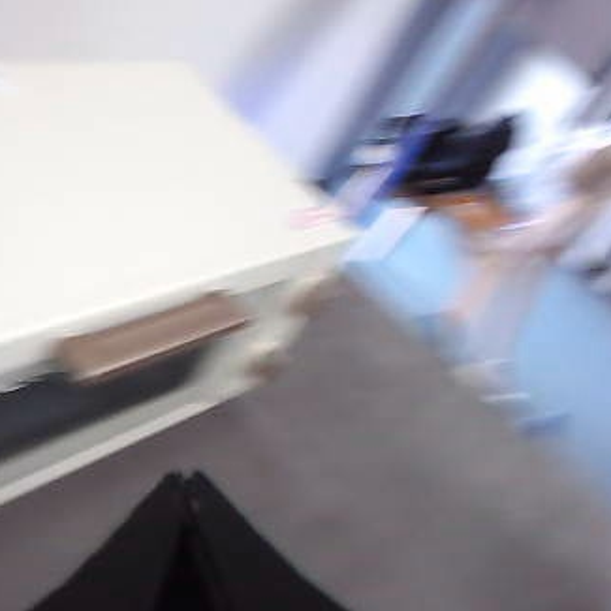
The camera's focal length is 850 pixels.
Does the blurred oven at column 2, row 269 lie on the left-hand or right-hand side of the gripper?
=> left
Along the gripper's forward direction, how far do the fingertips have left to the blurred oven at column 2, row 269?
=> approximately 29.7 centimetres
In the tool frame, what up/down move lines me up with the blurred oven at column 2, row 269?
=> down: 4.8 centimetres
